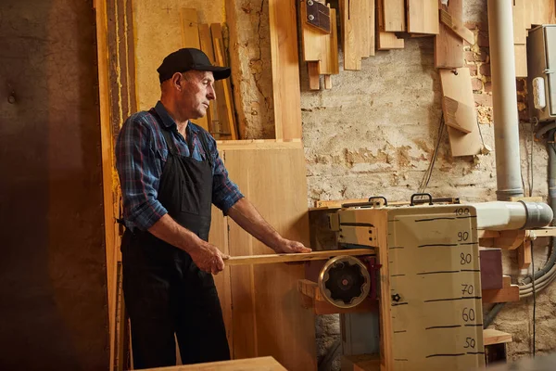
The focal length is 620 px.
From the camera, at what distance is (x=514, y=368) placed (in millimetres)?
829

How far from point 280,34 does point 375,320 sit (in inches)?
58.6

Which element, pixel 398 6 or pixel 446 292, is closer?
pixel 446 292

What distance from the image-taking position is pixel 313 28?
315cm

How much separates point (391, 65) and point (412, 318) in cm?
158

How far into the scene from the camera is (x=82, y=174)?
321cm

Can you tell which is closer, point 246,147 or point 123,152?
point 123,152

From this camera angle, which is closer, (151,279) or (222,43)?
(151,279)

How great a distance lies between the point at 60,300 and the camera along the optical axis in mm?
3176

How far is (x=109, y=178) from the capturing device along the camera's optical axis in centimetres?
313

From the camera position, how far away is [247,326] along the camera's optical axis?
9.80 feet

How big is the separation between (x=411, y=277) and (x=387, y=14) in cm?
156

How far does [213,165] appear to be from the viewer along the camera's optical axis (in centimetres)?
262

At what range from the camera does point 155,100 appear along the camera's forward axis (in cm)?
321

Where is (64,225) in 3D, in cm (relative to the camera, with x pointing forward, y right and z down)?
(318, -109, 21)

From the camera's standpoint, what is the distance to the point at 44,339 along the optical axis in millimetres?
3150

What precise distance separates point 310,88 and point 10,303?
187cm

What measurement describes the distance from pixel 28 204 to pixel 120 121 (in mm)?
625

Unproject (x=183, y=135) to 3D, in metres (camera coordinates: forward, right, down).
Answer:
(2.54, -0.38, -0.20)

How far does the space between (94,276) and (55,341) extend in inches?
14.7

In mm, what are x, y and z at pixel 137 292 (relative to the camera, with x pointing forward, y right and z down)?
(2328, -524, 400)
